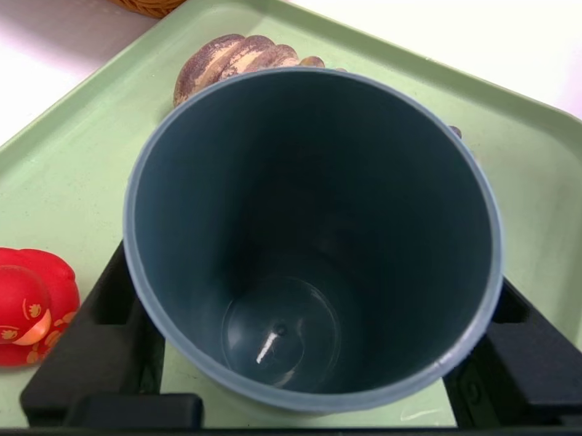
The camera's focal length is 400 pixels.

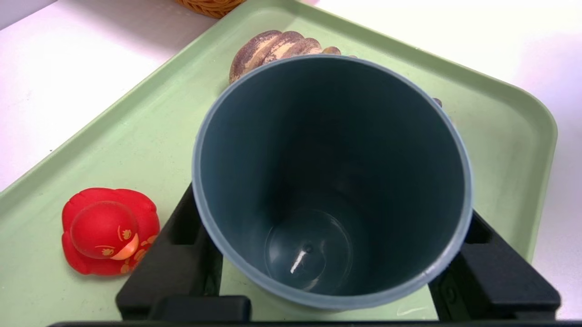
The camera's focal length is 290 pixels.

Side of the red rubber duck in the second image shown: left.
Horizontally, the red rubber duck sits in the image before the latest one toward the left.
